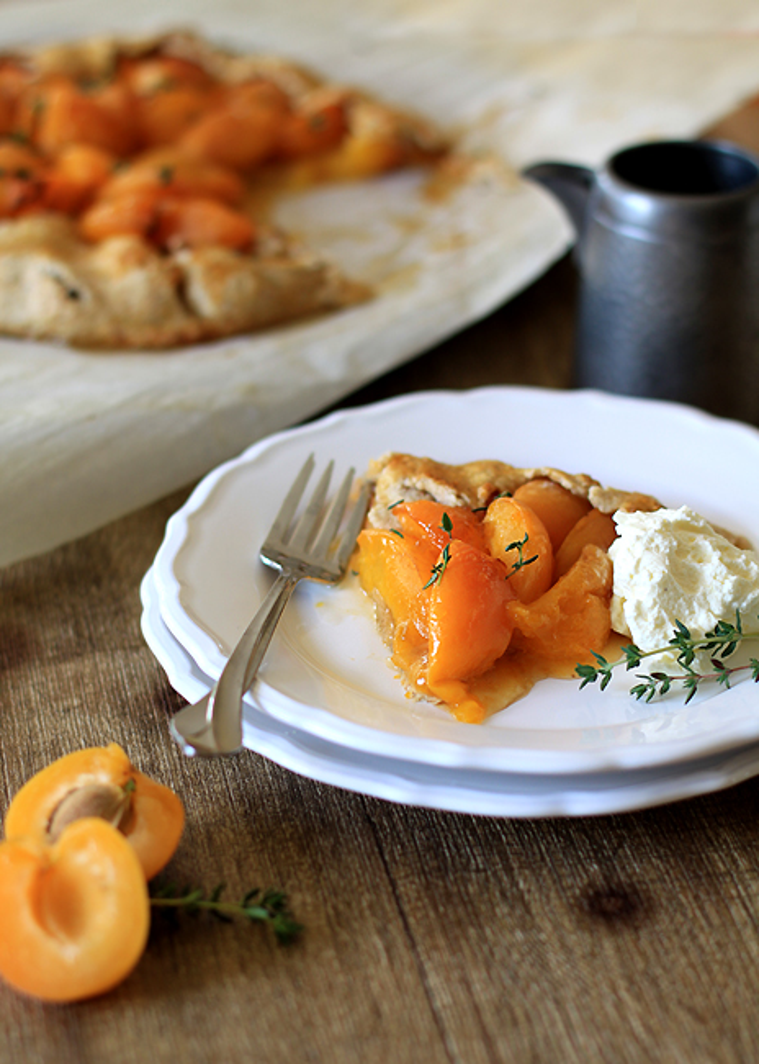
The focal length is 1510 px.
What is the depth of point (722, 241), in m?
0.633
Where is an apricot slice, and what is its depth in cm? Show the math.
Position in the image: (467, 622)
Endpoints: (455, 714), (475, 547)
Size in the image = √((475 − 455)² + (714 − 547)²) = 168 px
Physical size ≈ 5.4 cm
Distance from the camera = focal length × physical size ÷ size in the image = 1510 × 5.4 ÷ 168 = 48.5 cm
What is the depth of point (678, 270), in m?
0.642
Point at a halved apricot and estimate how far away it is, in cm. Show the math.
Position in the image: (520, 545)
Endpoints: (499, 498), (540, 595)
Size in the image = √((540 − 499)² + (595 − 498)²) = 105 px
Physical size ≈ 3.5 cm
Distance from the camera = focal length × physical size ÷ size in the image = 1510 × 3.5 ÷ 105 = 50.3 cm
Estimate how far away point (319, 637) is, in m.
0.508
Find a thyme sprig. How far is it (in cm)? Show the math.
Position in the image: (229, 910)
Endpoints: (151, 892), (301, 925)
Size in the image = √((301 − 151)² + (925 − 892)²) = 154 px
Physical size ≈ 4.5 cm
Distance from the camera = focal length × physical size ÷ size in the image = 1510 × 4.5 ÷ 154 = 44.1 cm
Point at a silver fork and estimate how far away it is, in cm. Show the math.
Position in the image: (293, 567)
Endpoints: (192, 753), (349, 472)
Size in the image = √((349 − 192)² + (753 − 472)²) = 322 px
Physical size ≈ 10.6 cm
Distance from the camera = focal length × physical size ÷ size in the image = 1510 × 10.6 ÷ 322 = 49.7 cm
